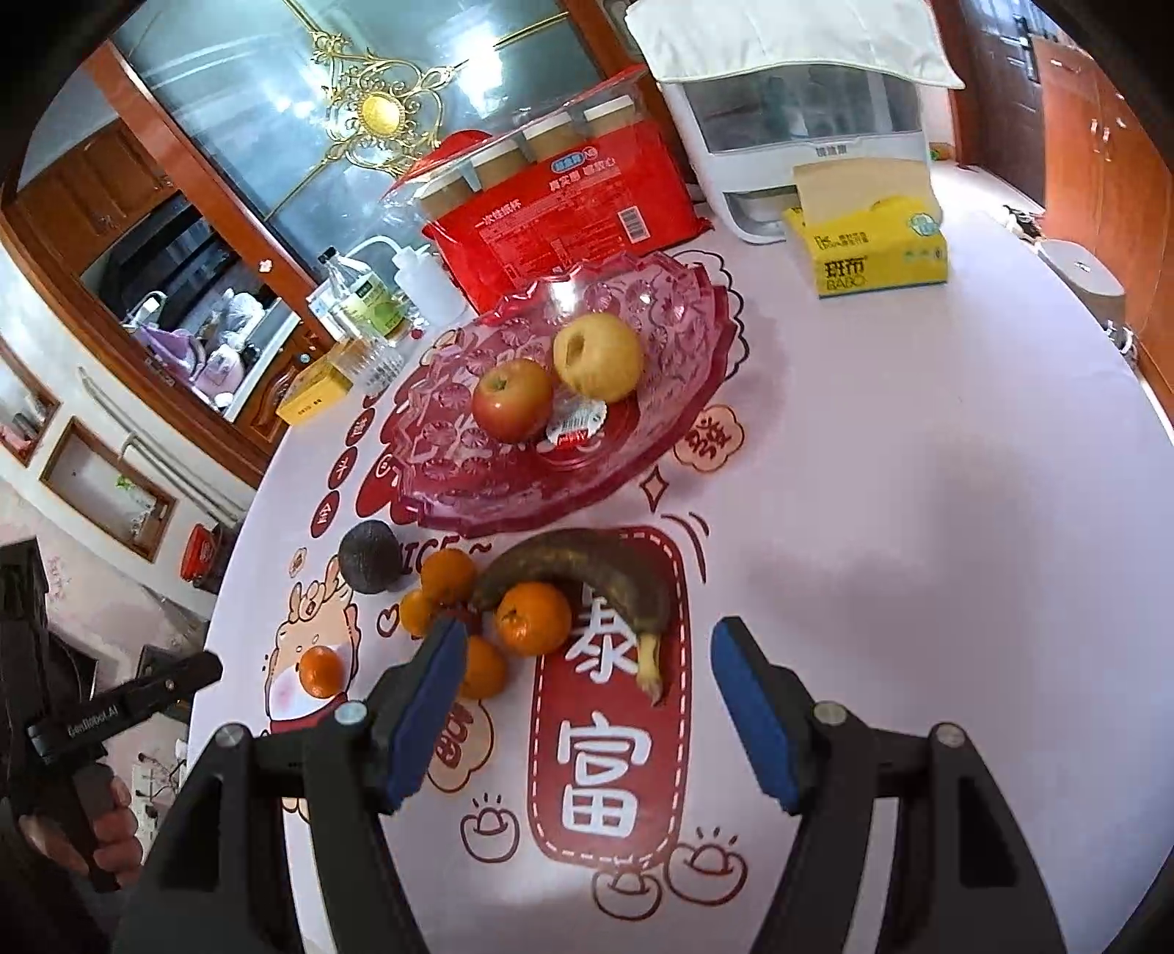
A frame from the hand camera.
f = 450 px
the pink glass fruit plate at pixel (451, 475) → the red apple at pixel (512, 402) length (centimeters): 7.2
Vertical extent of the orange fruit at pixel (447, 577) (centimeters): 3.6
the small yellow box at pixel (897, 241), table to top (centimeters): 6.9
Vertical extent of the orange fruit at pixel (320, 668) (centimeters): 3.5
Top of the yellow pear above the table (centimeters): 6.7
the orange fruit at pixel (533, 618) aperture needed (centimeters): 4.4
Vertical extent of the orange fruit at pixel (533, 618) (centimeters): 3.7
